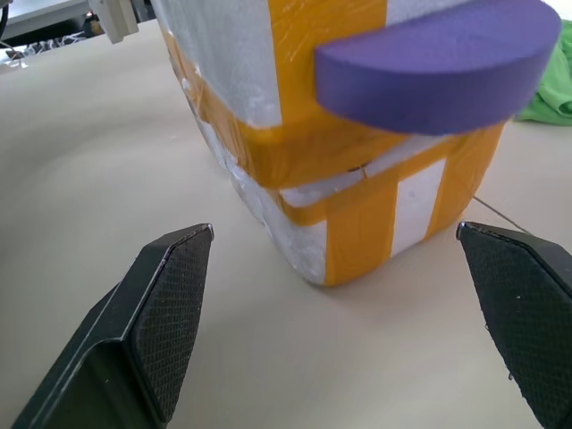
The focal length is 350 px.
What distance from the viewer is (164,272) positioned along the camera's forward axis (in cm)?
7.0

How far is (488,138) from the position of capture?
22.1 centimetres

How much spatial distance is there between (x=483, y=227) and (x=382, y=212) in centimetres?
12.1

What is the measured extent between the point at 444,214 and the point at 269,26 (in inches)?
7.99

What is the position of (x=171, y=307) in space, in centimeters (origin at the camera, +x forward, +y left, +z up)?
(7.1, 2.2, -1.9)

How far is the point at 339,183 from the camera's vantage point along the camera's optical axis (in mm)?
177

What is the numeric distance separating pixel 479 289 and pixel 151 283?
0.267 feet

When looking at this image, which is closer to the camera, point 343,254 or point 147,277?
point 147,277

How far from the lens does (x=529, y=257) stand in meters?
0.072

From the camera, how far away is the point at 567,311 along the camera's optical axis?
62 millimetres

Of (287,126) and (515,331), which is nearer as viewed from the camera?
(515,331)

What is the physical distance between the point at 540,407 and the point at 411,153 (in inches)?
5.53

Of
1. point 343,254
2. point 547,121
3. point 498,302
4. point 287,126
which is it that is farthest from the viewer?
point 547,121

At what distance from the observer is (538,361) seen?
6.9 cm

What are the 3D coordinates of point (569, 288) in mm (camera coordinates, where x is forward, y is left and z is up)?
(63, -52, -13)

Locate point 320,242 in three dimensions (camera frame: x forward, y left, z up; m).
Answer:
(0.206, -0.023, -0.017)

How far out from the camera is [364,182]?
0.186 meters

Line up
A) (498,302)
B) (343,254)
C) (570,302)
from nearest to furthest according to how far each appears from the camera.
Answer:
(570,302), (498,302), (343,254)

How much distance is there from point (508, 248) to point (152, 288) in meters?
0.077

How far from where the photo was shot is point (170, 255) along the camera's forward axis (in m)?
0.074

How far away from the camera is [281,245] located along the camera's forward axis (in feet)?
0.864

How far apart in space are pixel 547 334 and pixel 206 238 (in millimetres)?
78

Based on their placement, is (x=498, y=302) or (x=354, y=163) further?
(x=354, y=163)
